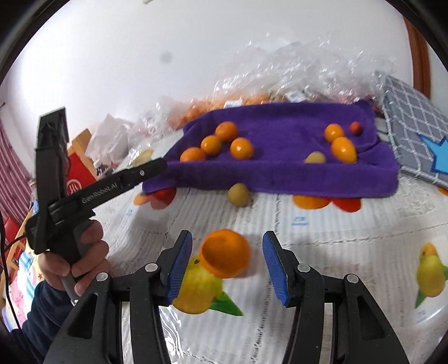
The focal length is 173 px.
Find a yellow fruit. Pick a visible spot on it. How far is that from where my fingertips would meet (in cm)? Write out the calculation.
Where the fingertips would meet: at (228, 237), depth ≈ 12.9 cm
Yellow fruit: at (238, 194), depth ≈ 18.6 cm
Ahead = object depth - fingertip depth = 18.6 - 12.9 = 5.7 cm
Right of the fingertips ≈ 1.1 cm
Down from the fingertips ≈ -3.2 cm
Total distance = √(ahead² + right² + down²) = √(5.7² + 1.1² + (-3.2)²) = 6.6 cm
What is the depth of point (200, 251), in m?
0.131
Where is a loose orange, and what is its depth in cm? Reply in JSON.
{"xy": [225, 253], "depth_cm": 12.5}
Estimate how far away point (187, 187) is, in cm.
25.0
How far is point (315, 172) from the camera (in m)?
0.159
